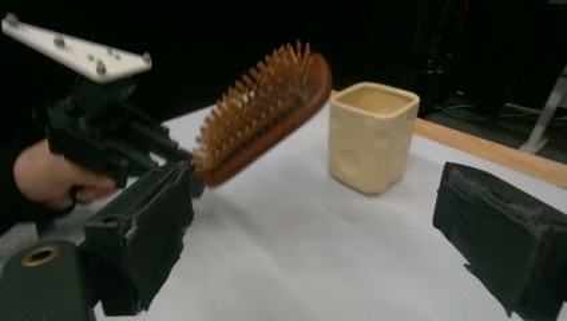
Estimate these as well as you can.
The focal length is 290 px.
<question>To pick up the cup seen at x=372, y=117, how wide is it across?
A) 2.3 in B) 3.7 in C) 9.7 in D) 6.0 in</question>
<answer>B)</answer>
